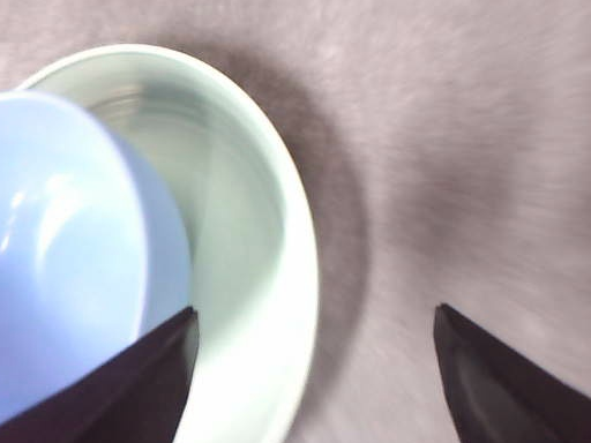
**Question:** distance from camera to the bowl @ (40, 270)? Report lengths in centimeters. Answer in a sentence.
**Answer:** Its depth is about 23.7 cm.

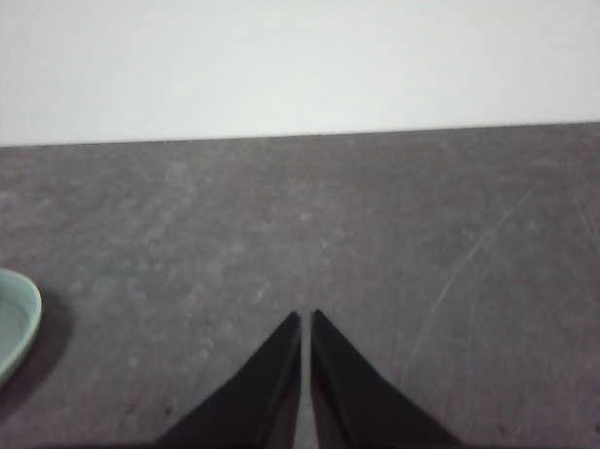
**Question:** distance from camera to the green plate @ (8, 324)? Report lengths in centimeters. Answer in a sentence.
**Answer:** Its depth is about 34.8 cm.

